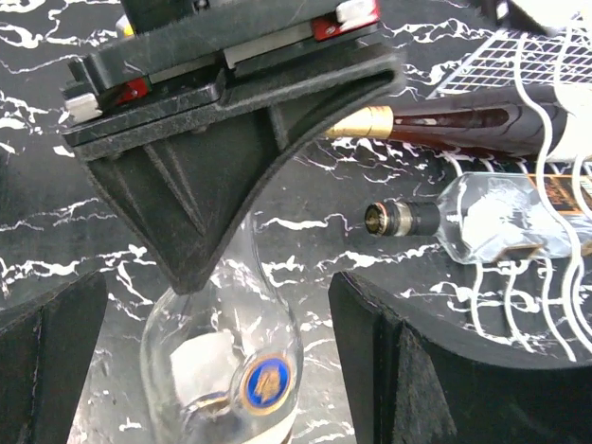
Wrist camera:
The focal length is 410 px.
the black cap located at (x=394, y=218) real-world length: 6.2 centimeters
width of the black cap located at (x=394, y=218) in scene: 2.7 centimeters
distance from the black cap located at (x=394, y=218) to the wine rack located at (x=589, y=56): 38.8 centimeters
the wine bottle located at (x=492, y=224) camera depth: 34.9 centimeters
